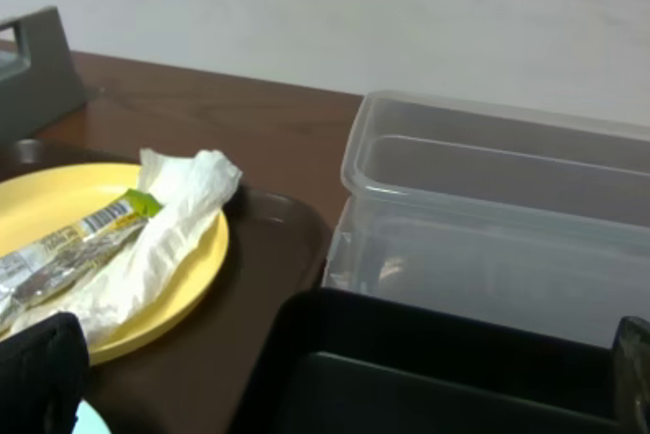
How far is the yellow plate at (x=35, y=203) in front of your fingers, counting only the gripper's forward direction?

257 mm

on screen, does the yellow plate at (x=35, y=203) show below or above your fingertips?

above

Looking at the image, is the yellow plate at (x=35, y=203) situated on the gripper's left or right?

left

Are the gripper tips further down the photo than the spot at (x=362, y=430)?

no

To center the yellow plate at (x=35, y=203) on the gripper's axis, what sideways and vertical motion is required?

219 mm to the left; 108 mm down

